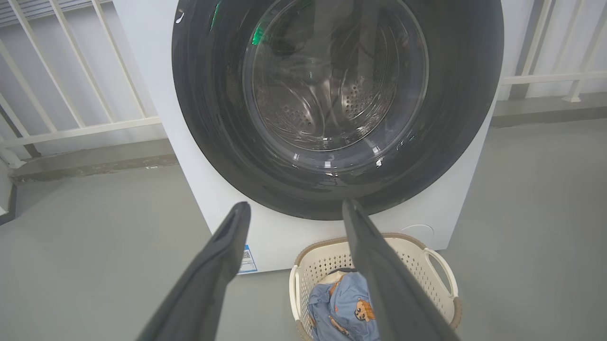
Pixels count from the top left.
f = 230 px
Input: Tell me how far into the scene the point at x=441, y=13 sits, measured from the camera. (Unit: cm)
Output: 30.2
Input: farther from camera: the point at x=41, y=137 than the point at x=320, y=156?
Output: Yes.
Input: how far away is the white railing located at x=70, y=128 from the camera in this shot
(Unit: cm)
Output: 115.7
